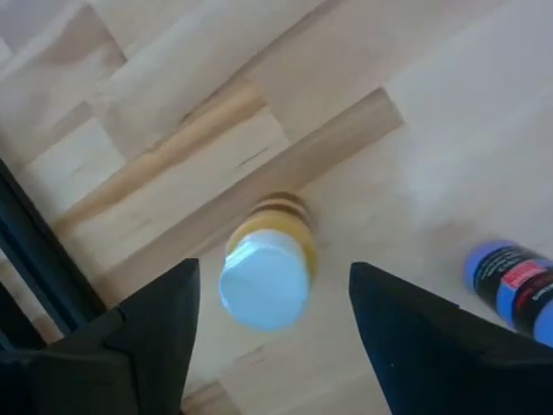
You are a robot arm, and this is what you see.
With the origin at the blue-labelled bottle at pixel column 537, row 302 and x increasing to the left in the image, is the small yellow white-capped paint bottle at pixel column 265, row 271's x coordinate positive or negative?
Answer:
positive
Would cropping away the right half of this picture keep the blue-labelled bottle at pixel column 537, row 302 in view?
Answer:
no
